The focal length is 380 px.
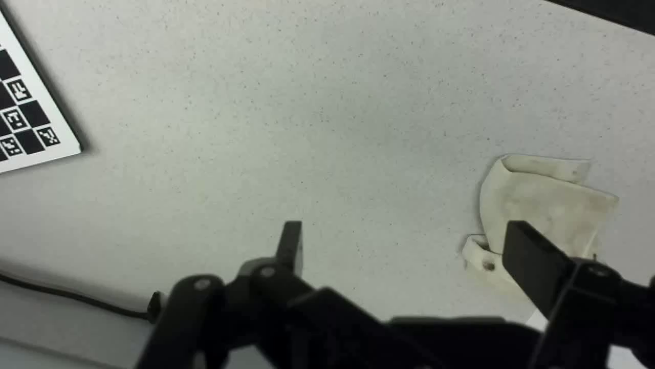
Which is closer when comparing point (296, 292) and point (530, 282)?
point (296, 292)

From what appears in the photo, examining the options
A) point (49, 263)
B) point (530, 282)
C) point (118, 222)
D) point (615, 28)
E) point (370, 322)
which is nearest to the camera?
point (370, 322)

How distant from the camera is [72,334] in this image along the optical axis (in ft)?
2.037

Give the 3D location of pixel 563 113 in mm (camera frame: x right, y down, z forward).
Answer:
(259, -80, 414)

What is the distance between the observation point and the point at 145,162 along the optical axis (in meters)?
0.511

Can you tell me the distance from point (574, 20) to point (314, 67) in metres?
0.264

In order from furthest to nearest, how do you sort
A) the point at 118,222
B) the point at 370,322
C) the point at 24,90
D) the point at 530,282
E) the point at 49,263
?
1. the point at 49,263
2. the point at 118,222
3. the point at 24,90
4. the point at 530,282
5. the point at 370,322

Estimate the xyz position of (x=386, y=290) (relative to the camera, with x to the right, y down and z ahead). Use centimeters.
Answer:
(8.9, 16.2, 58.0)

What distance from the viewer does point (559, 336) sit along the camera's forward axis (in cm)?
8.0

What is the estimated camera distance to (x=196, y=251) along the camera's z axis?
0.584 m

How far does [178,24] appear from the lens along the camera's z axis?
413mm

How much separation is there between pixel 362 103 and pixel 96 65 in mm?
319

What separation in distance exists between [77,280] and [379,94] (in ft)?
1.986

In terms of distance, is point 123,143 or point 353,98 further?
point 123,143

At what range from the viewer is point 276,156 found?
48.2 cm

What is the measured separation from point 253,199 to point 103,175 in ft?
0.709

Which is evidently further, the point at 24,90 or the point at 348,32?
the point at 24,90

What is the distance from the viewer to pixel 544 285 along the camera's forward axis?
0.130 m

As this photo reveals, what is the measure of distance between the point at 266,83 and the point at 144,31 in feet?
0.480

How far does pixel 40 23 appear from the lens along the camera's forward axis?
42.8cm

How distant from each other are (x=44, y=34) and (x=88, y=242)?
0.319m

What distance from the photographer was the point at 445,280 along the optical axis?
555mm

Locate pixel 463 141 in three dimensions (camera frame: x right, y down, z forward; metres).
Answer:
(0.159, -0.052, 0.444)
